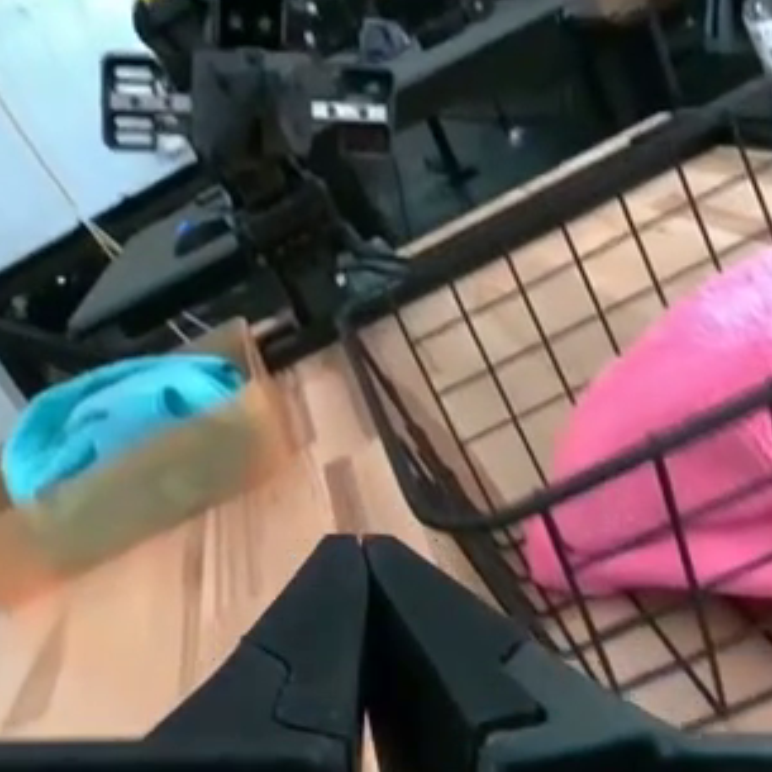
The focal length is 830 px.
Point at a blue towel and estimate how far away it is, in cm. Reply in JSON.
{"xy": [99, 413], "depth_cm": 60.7}
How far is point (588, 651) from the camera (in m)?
0.303
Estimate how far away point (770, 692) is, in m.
0.255
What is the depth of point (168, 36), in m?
0.544
